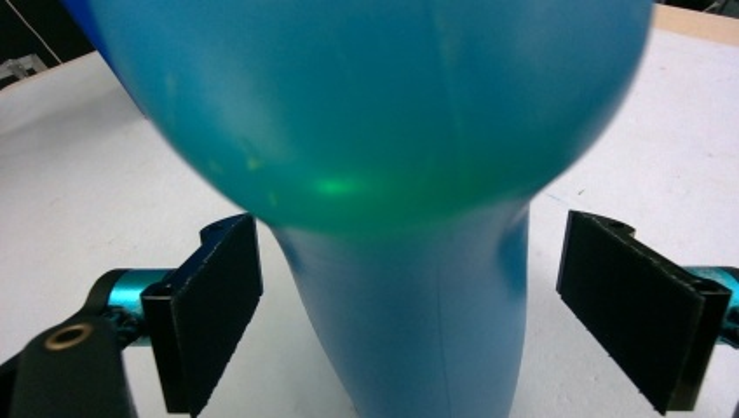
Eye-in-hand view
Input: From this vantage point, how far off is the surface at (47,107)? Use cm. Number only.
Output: 38.3
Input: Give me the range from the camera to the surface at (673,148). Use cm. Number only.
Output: 21.1
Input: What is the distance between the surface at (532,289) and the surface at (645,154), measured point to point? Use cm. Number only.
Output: 11.5
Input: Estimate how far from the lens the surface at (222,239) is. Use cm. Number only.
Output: 8.4
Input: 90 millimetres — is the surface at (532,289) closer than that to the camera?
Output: Nope
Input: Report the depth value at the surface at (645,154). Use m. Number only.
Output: 0.212
